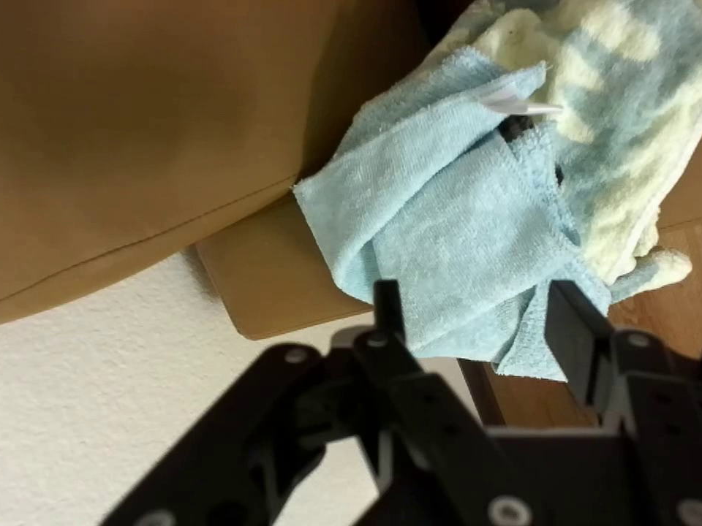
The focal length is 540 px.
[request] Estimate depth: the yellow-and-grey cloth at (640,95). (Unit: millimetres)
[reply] 260 mm
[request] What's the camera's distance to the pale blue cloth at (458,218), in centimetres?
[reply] 28 cm
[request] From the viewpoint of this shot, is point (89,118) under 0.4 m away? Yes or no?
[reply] yes
